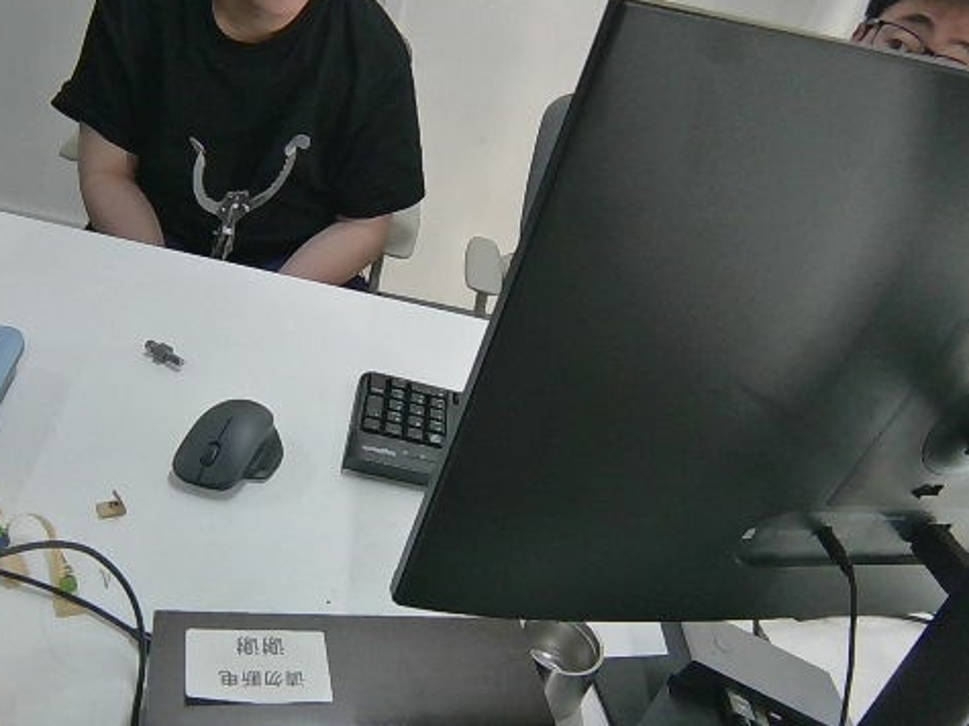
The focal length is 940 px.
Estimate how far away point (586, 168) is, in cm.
34.2
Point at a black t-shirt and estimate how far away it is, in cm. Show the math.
Position in the image: (162, 82)
Endpoints: (142, 190), (372, 0)
Apparent span = √((372 − 142)² + (190 − 0)²) = 298 px
Actual span ≈ 43.4 cm
Depth = focal length × actual span / apparent span = 940 × 43.4 / 298 = 136.9 cm
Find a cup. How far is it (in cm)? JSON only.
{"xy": [566, 649], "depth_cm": 63.1}
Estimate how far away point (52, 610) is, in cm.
60.9
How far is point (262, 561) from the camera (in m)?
0.685
